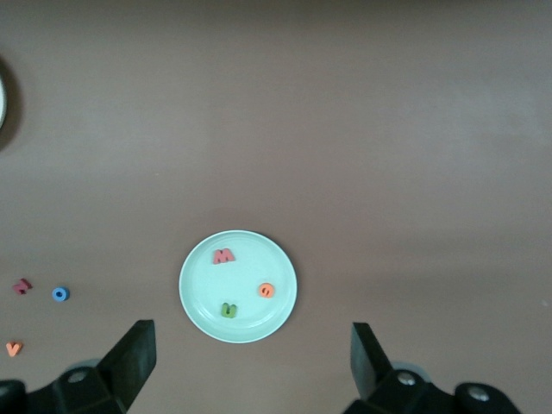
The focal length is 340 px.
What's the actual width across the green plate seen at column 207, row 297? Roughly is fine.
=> 8 in.
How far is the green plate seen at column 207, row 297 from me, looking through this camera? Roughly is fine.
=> 23 in.
